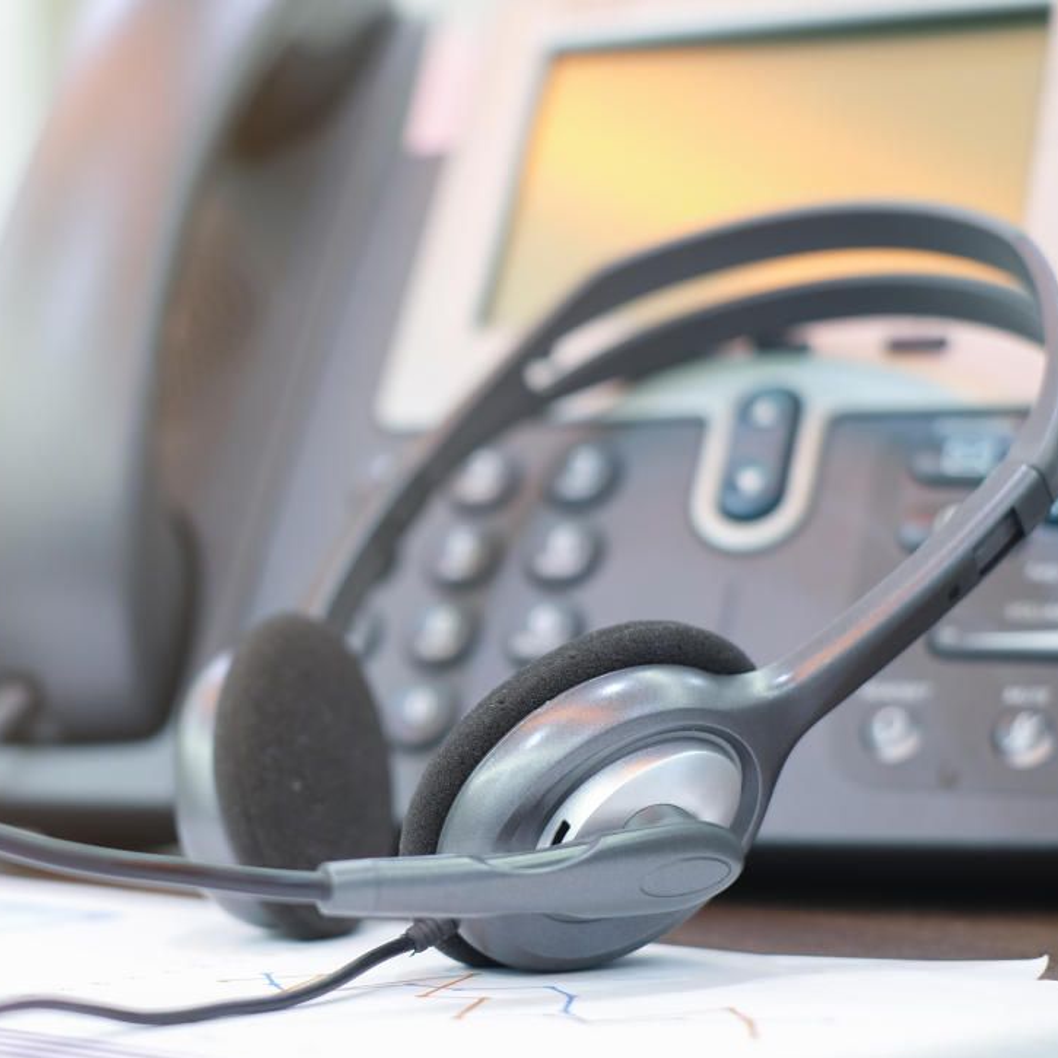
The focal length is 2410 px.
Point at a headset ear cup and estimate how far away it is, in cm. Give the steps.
Location: (536, 698)
Edges: (399, 839), (677, 622)
Span in pixels = sqrt((677 - 399)^2 + (839 - 622)^2) = 353 px
True span: about 5.0 cm
Depth = focal length * true span / span in pixels = 2410 * 5.0 / 353 = 34.1 cm
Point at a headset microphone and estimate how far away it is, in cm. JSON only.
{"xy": [511, 883], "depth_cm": 31.5}
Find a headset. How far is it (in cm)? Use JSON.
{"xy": [543, 747], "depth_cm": 33.1}
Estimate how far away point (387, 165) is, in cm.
54.2
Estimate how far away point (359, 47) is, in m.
0.555
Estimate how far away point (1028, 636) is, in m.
0.394
